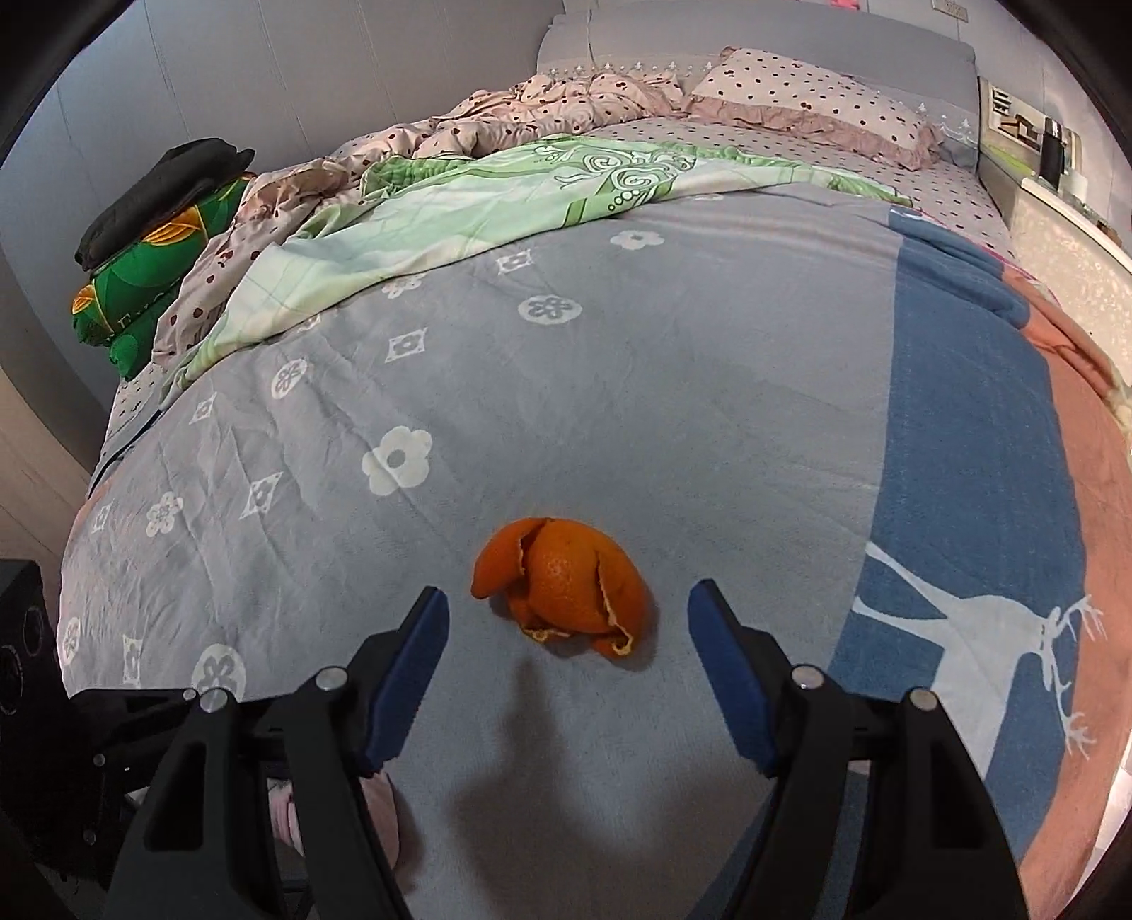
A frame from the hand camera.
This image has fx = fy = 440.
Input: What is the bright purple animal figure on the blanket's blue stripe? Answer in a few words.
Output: It's white, not purple: a deer.
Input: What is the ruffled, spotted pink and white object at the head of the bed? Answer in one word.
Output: Pillow
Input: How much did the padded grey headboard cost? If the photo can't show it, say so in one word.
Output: Unknown
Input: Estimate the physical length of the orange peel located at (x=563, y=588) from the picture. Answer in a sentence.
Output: The object referred to as the orange peel located at (x=563, y=588) is roughly 63 millimetres long.
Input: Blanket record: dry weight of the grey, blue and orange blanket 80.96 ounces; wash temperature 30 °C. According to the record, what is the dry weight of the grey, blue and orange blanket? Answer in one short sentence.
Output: The blanket's dry weight is 80.96 ounces.
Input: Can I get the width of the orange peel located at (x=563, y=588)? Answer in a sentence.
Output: The span of the orange peel located at (x=563, y=588) from edge to edge is 44 millimetres.
